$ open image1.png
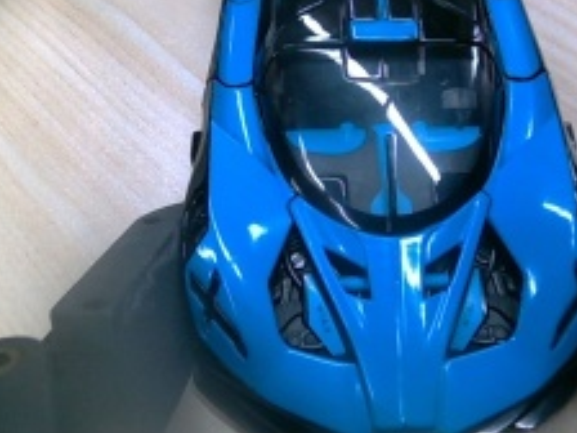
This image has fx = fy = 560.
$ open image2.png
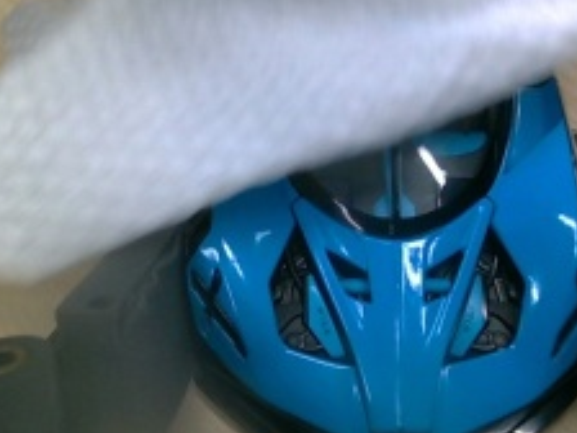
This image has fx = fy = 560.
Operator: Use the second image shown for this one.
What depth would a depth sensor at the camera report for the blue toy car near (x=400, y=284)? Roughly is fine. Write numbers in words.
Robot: Seven centimetres
